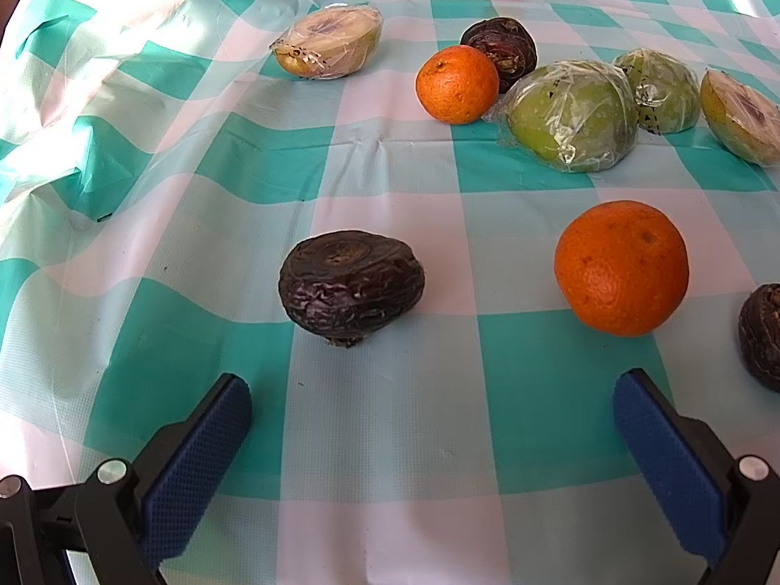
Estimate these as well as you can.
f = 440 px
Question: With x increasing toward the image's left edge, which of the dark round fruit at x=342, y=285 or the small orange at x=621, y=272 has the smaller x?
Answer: the small orange

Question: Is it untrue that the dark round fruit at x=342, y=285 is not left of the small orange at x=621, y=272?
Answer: yes

